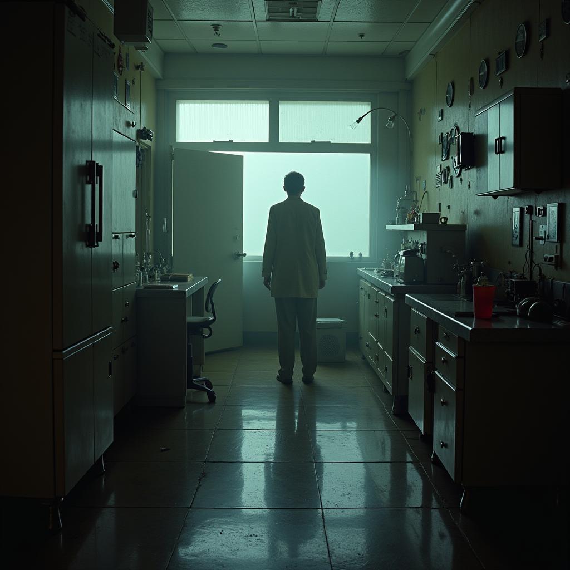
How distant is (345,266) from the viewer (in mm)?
7711

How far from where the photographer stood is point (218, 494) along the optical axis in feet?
10.4

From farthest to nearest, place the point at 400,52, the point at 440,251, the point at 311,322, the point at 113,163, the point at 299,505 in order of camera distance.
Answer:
the point at 400,52 > the point at 311,322 > the point at 440,251 > the point at 113,163 > the point at 299,505

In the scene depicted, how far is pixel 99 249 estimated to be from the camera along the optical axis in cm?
324

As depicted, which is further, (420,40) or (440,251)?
(420,40)

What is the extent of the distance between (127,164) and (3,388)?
217 centimetres

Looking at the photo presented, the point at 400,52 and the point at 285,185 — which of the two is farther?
the point at 400,52

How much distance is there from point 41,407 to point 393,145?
5.75 metres

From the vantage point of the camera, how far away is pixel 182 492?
3.20 metres

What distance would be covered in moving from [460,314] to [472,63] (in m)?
2.61

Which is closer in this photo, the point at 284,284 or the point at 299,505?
the point at 299,505

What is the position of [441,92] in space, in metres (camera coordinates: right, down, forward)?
(1.46, -1.81, 6.03)

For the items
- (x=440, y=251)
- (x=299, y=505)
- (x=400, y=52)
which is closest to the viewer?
(x=299, y=505)

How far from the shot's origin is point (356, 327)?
776 cm

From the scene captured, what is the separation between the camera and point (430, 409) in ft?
12.5

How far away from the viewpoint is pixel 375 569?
96.4 inches

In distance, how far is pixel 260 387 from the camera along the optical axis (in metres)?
5.52

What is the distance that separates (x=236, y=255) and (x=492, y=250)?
3.40 meters

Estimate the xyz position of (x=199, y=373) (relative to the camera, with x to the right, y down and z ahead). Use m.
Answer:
(-0.78, 0.81, 5.88)

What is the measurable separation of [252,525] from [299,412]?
1.92 metres

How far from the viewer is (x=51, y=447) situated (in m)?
2.75

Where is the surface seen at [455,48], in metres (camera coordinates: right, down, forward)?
(1.47, -2.03, 5.52)

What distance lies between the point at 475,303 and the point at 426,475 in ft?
3.27
